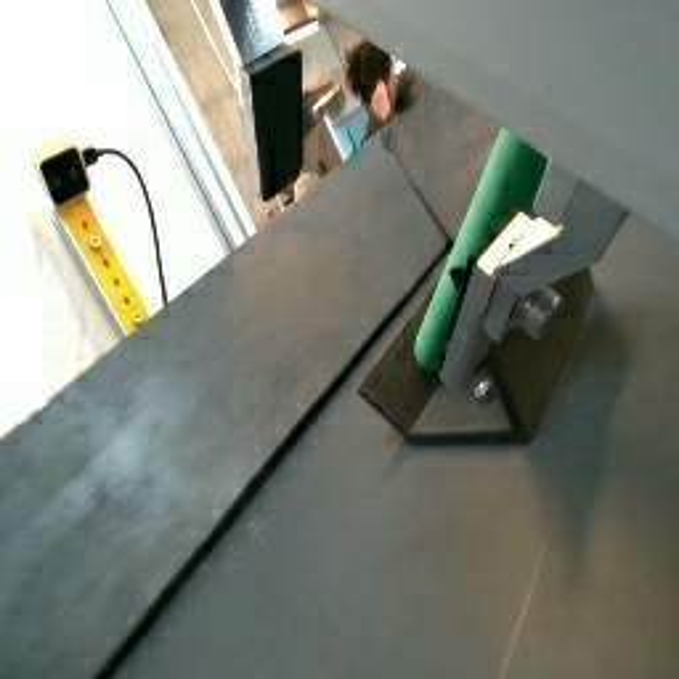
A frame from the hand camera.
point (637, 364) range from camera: 19.5 cm
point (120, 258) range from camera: 54.2 cm
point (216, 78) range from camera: 311.0 cm
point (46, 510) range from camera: 33.5 cm
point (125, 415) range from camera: 38.7 cm
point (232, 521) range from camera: 34.8 cm
